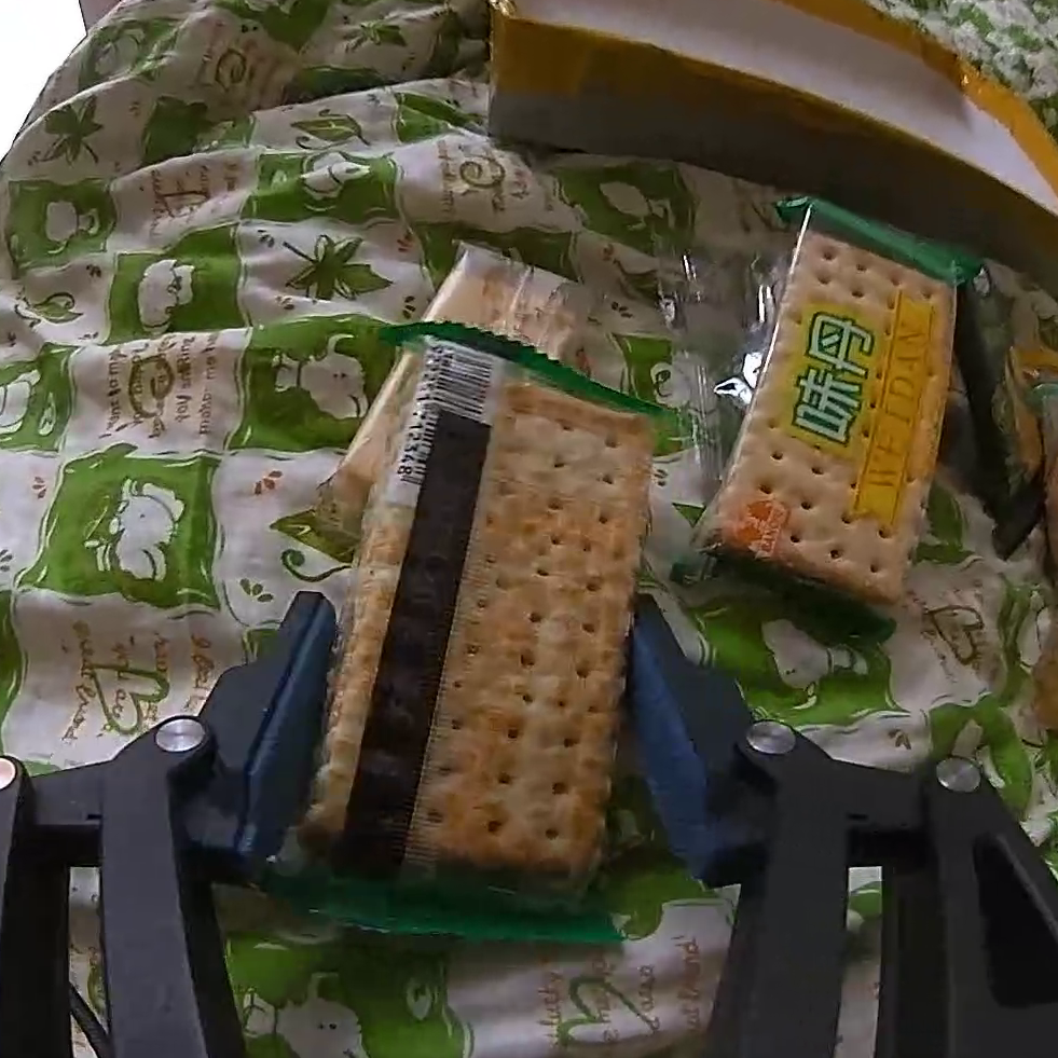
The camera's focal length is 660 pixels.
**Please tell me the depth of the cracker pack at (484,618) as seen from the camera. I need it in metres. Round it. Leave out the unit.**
0.10

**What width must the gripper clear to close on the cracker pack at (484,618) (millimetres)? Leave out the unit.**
47

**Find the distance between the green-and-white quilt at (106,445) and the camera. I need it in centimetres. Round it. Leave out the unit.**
14

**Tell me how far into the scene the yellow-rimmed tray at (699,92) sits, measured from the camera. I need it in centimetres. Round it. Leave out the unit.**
17

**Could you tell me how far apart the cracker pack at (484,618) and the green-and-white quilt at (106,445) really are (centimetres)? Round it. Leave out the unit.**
10

